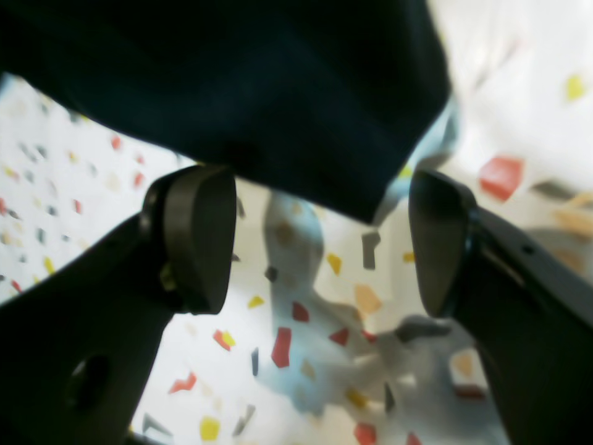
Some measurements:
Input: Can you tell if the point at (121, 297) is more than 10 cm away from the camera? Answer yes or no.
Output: No.
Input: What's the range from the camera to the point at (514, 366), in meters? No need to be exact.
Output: 0.06 m.
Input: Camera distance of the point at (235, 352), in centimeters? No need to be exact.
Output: 17 cm.
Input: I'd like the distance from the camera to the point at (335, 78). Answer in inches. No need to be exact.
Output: 4 in.
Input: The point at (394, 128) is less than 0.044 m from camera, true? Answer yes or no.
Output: No.
